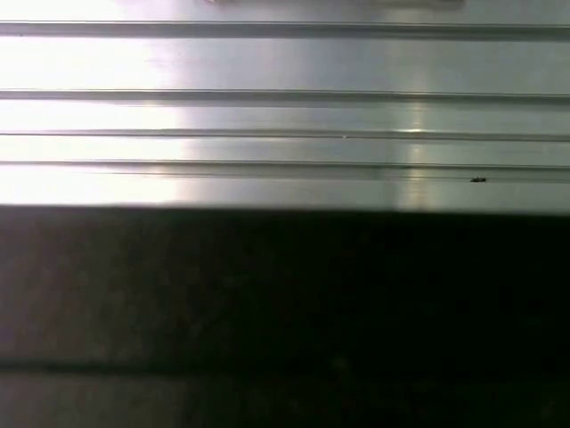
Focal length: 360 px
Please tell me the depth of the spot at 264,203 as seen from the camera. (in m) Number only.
0.192

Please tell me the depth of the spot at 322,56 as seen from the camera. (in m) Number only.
0.199

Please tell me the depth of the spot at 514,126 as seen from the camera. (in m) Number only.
0.198

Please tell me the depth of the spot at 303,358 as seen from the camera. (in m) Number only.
0.128

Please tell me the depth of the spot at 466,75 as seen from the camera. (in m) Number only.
0.198

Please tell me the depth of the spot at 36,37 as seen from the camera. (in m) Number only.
0.201

